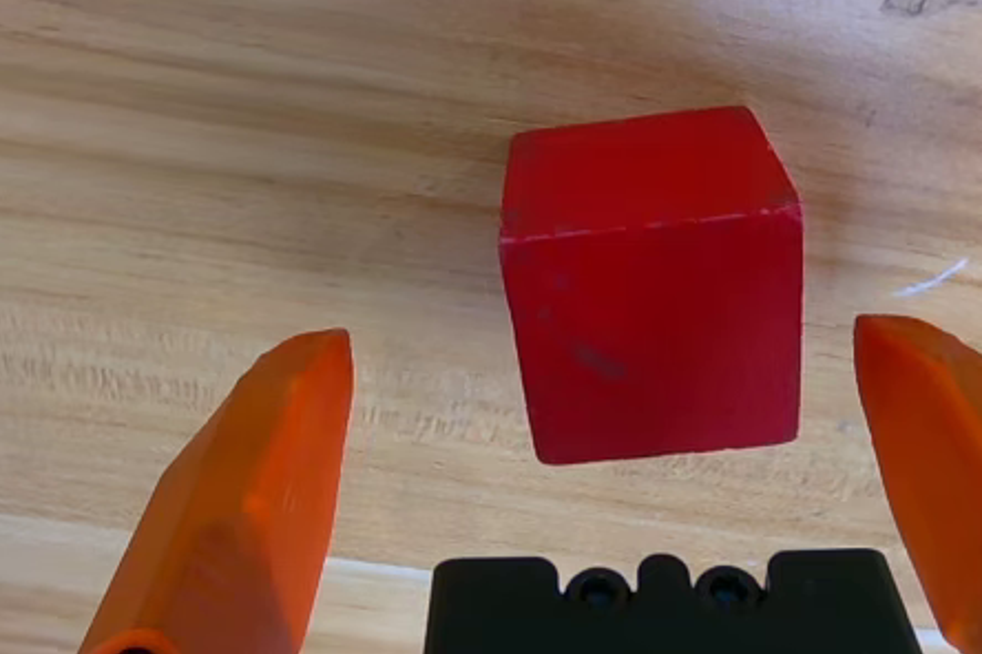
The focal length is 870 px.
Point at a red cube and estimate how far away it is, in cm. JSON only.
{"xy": [653, 228], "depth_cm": 11.2}
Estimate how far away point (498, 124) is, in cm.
14.8
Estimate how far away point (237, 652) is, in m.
0.094
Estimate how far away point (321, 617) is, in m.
0.215
